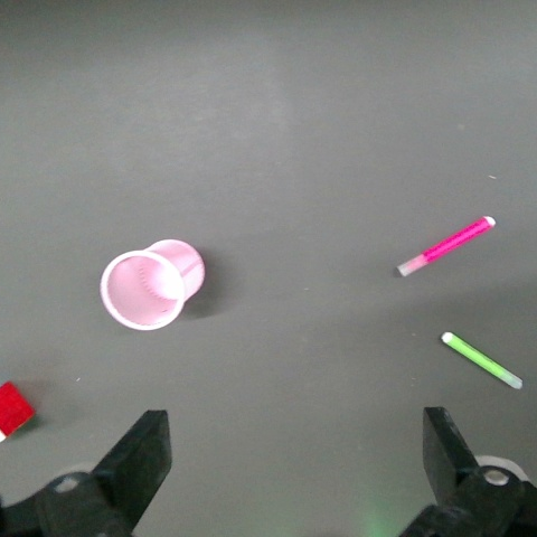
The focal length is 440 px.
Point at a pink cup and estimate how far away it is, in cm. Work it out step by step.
Pixel: (147, 284)
Edges: (104, 304), (204, 268)
Span in the image = sqrt((204 - 104)**2 + (304 - 268)**2) = 106 px
Physical span ~ 12.6 cm
Depth = focal length * physical span / span in the image = 440 * 12.6 / 106 = 52.3 cm
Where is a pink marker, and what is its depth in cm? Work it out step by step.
Pixel: (484, 223)
Edges: (400, 272), (493, 219)
Span in the image = sqrt((493 - 400)**2 + (272 - 219)**2) = 107 px
Physical span ~ 13.4 cm
Depth = focal length * physical span / span in the image = 440 * 13.4 / 107 = 55.1 cm
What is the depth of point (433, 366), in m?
0.603
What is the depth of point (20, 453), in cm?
63.0
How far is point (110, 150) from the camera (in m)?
0.528
